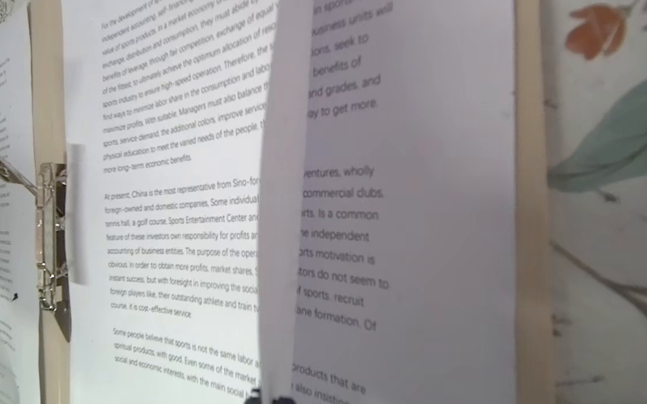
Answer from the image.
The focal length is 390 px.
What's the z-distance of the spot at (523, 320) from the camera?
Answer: 10.4cm
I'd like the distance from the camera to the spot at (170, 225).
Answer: 16.7cm
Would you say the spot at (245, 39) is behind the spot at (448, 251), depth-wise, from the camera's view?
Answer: yes
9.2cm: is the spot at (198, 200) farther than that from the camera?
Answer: yes
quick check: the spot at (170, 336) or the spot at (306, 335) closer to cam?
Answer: the spot at (306, 335)
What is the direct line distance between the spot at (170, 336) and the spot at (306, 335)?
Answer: 7.2cm
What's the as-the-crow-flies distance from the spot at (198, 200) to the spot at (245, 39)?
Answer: 6.3cm
